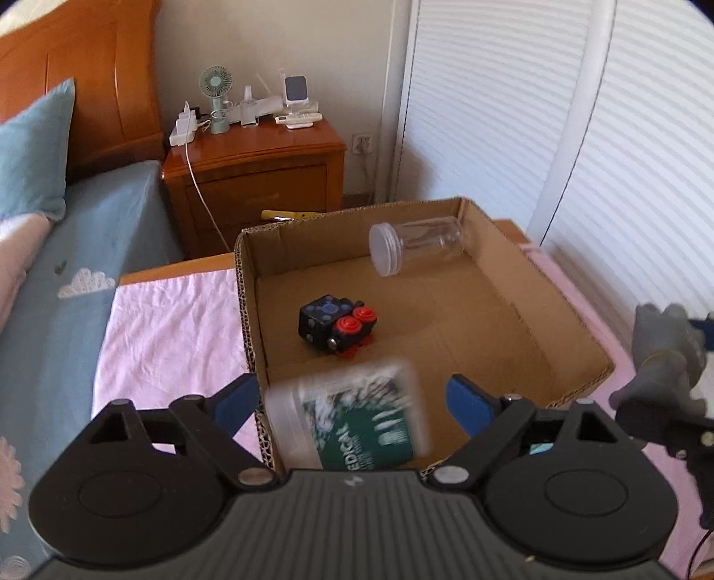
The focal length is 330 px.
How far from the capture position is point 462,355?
270 millimetres

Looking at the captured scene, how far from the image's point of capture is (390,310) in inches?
12.08

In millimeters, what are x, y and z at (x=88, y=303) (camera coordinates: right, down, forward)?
(-426, 6, 408)

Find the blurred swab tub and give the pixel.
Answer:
[348,420]

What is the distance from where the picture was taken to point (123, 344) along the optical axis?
0.27 metres

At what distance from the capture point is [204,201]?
753mm

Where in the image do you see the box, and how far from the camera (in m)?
(250, 312), 0.238 m

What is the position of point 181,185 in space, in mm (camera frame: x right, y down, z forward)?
(-420, -278, 697)

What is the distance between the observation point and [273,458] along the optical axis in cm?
15.2

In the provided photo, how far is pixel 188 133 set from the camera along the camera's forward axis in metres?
0.75

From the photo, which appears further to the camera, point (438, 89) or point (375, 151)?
point (375, 151)

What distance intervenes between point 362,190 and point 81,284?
1138mm

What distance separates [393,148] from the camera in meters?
1.21

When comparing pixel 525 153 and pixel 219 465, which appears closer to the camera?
pixel 219 465

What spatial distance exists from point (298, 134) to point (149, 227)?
450 mm

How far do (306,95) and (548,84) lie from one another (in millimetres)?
632

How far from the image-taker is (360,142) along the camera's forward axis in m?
1.19

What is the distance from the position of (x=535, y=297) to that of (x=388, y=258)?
14.4 cm

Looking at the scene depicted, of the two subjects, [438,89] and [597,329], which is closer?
[597,329]
